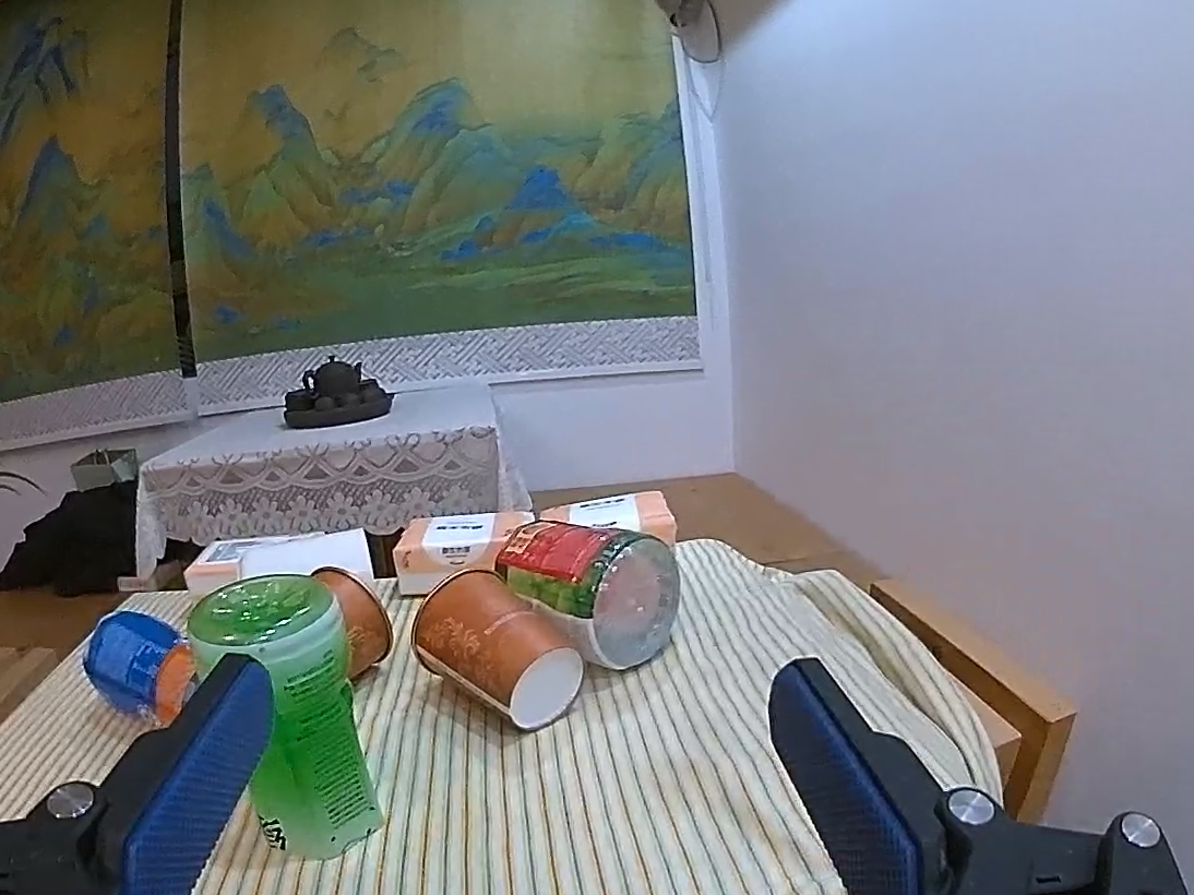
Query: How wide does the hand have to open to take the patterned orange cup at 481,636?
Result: 5.7 centimetres
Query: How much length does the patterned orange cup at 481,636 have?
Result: 10.0 centimetres
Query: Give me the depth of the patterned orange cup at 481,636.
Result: 35.1 centimetres
